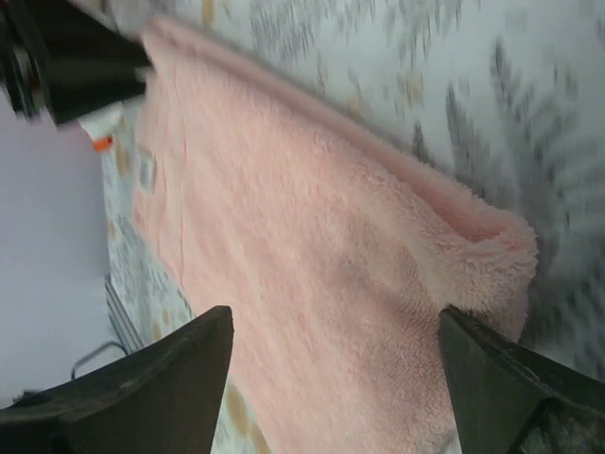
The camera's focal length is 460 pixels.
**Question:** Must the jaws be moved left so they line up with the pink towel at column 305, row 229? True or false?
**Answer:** true

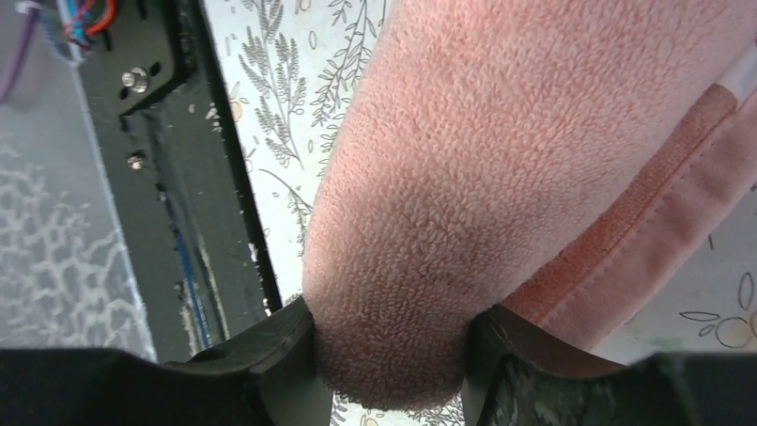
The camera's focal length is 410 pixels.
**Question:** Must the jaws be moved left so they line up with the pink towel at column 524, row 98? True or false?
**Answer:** false

